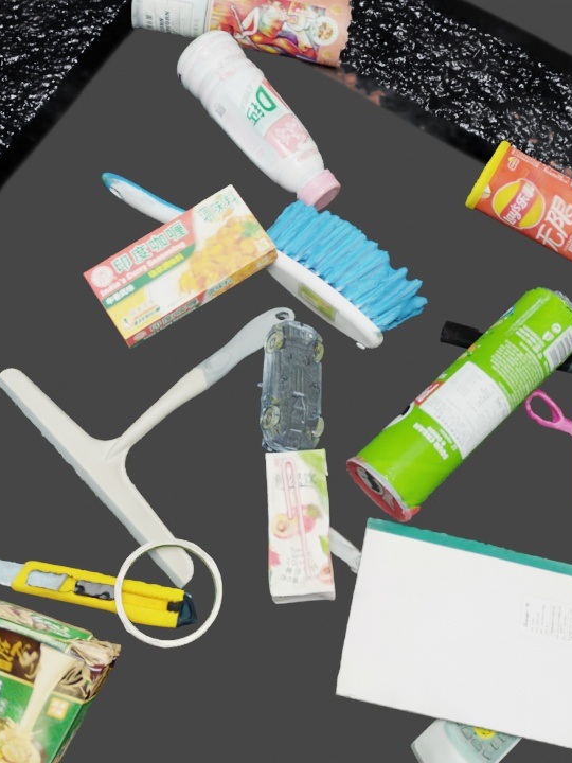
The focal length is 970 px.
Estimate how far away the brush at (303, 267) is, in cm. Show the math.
Edge pixels: (108, 172), (383, 341)
True size across the view: about 30.0 cm
Apparent size = sqrt((383 - 108)^2 + (341 - 172)^2) = 323 px
Distance from the camera = focal length * true size / apparent size = 970 * 30.0 / 323 = 90.1 cm
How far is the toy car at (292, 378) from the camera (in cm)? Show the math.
Edge pixels: (292, 320), (292, 451)
True size across the view: about 11.5 cm
Apparent size = 451 - 320 = 131 px
Distance from the camera = focal length * true size / apparent size = 970 * 11.5 / 131 = 85.2 cm
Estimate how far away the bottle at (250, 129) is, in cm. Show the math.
Edge pixels: (191, 43), (331, 201)
True size across the view: about 20.5 cm
Apparent size = sqrt((331 - 191)^2 + (201 - 43)^2) = 211 px
Distance from the camera = focal length * true size / apparent size = 970 * 20.5 / 211 = 94.2 cm
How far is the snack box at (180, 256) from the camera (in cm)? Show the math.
Edge pixels: (105, 311), (256, 218)
True size across the view: about 15.7 cm
Apparent size = sqrt((256 - 105)^2 + (311 - 218)^2) = 177 px
Distance from the camera = focal length * true size / apparent size = 970 * 15.7 / 177 = 86.0 cm
